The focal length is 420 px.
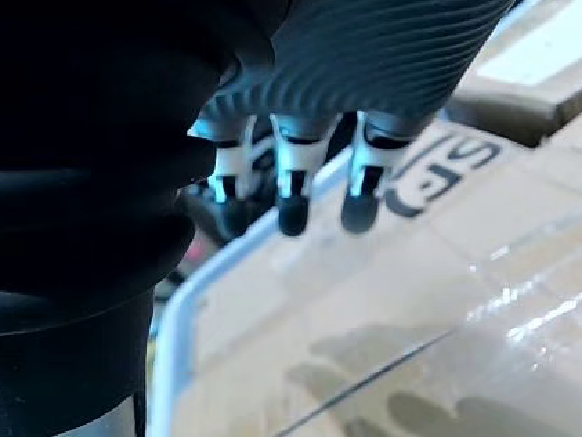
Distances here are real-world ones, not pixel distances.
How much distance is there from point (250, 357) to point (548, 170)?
204mm

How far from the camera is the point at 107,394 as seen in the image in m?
0.06

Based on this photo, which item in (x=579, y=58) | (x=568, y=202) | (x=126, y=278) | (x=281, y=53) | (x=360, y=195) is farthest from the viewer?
(x=579, y=58)

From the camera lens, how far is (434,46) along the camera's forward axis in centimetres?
9.4

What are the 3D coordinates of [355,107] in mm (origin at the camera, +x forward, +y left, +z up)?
(111, -15, 26)

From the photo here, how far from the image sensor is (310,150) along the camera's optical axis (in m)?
0.14

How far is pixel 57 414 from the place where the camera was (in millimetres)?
55

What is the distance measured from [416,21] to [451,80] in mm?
28

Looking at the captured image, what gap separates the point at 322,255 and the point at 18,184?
11.54 inches

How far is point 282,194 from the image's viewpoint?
0.521 feet

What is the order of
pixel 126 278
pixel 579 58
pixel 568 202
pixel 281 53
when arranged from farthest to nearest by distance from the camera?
pixel 579 58 → pixel 568 202 → pixel 281 53 → pixel 126 278

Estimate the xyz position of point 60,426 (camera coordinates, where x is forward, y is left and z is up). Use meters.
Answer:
(0.056, 0.035, -0.031)

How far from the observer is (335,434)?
0.614 ft

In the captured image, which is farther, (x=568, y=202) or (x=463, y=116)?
(x=463, y=116)

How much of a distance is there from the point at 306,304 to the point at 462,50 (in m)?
0.21

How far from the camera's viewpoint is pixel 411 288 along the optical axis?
238mm

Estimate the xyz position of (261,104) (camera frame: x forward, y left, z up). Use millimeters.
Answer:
(108, 7, 27)

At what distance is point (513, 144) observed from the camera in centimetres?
32.2

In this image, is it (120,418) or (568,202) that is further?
(568,202)

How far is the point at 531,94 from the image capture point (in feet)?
1.08

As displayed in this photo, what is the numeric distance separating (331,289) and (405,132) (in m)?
0.17

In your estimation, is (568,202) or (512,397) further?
(568,202)

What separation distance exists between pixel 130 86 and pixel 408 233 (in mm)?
253
